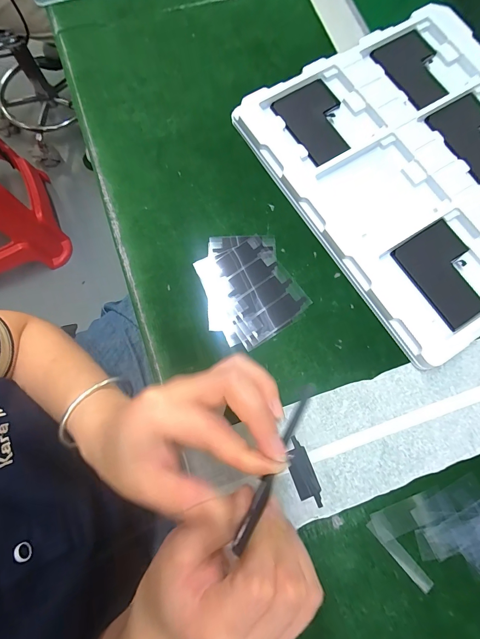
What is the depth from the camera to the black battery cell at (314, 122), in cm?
33.6
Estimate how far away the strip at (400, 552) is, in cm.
25.2
